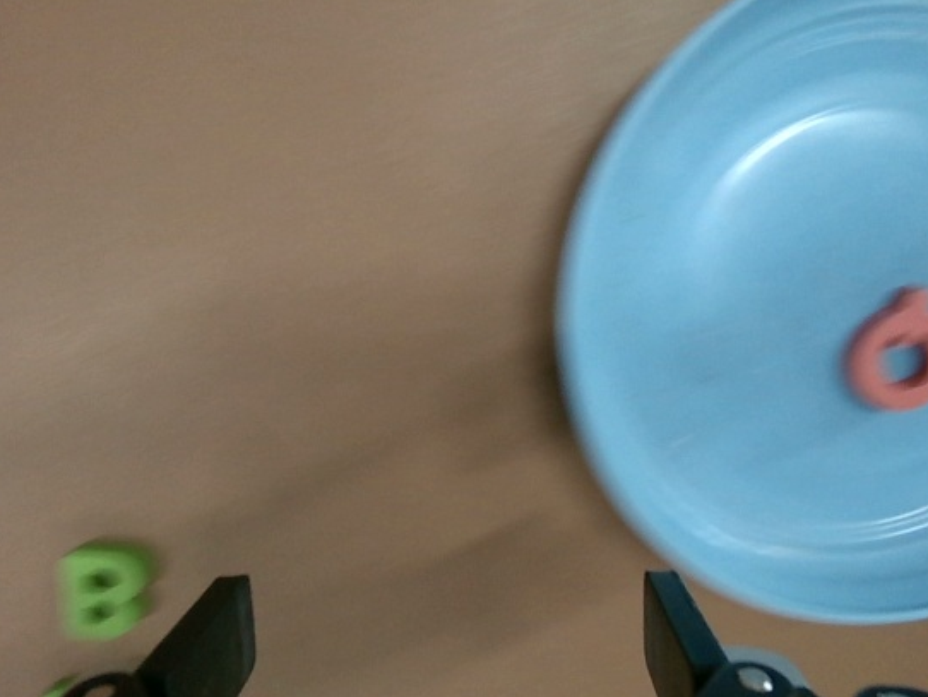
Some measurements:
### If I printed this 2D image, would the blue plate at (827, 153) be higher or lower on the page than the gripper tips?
higher

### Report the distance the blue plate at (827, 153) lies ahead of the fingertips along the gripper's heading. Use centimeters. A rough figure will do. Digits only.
5

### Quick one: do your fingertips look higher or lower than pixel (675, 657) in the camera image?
higher

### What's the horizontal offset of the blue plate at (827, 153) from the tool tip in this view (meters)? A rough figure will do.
0.11 right

